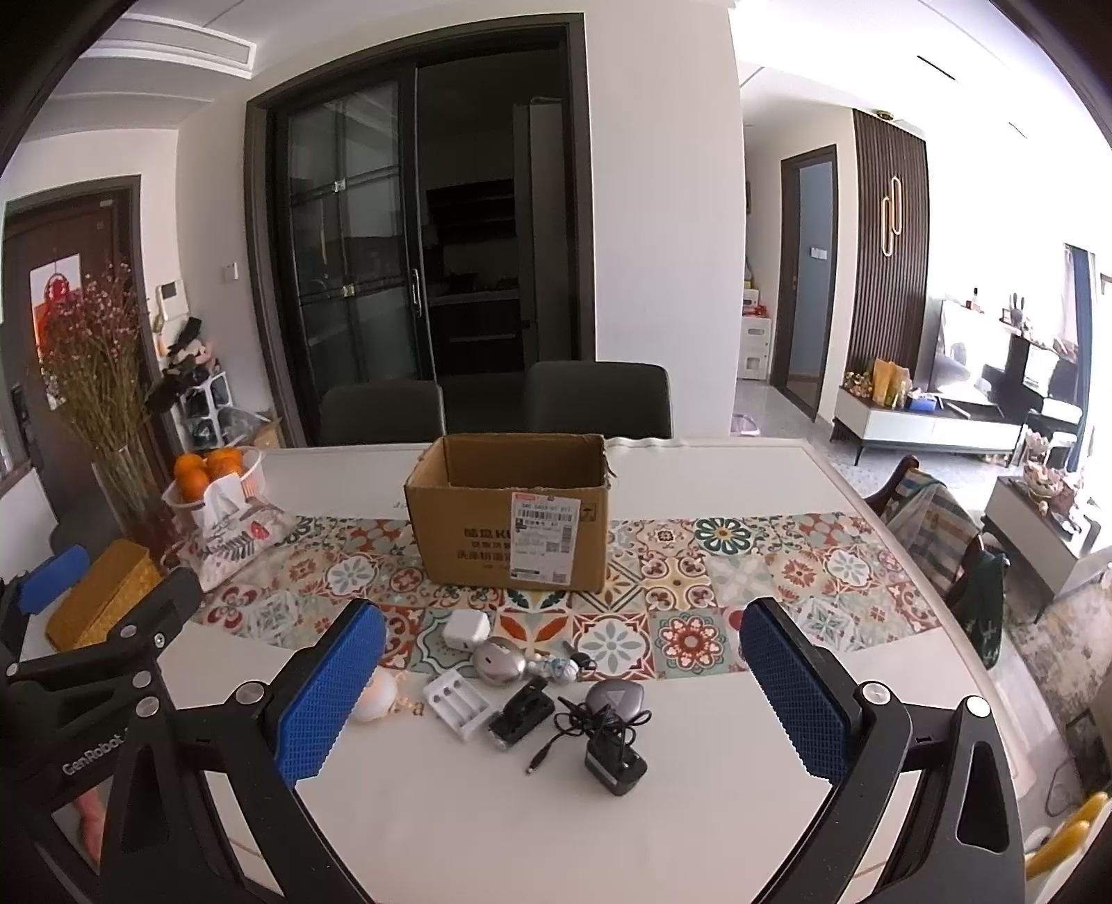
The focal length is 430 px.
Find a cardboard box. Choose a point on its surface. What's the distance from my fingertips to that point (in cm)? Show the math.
Where the fingertips would meet: pixel (565, 597), depth ≈ 12.9 cm
Cardboard box: pixel (488, 497), depth ≈ 45.9 cm
Ahead = object depth - fingertip depth = 45.9 - 12.9 = 33.0 cm
Right of the fingertips ≈ -8.1 cm
Down from the fingertips ≈ -1.6 cm
Straight-line distance = sqrt(ahead^2 + right^2 + down^2) = sqrt(33.0^2 + (-8.1)^2 + (-1.6)^2) = 34.0 cm
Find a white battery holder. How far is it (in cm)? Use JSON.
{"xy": [453, 698], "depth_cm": 39.1}
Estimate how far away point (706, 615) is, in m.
0.482
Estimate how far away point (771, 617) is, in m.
0.095
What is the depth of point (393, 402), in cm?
97.6
